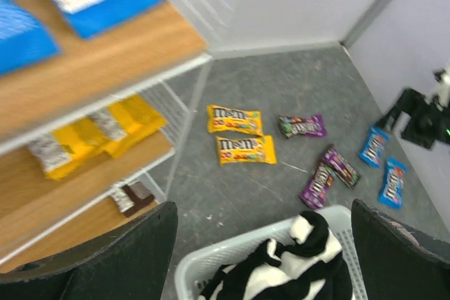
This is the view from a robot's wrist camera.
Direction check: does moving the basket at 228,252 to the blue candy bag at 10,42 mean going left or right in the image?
left

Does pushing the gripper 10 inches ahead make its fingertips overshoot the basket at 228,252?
yes

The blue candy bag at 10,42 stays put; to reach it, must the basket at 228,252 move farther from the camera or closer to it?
closer

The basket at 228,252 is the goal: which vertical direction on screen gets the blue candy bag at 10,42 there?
down

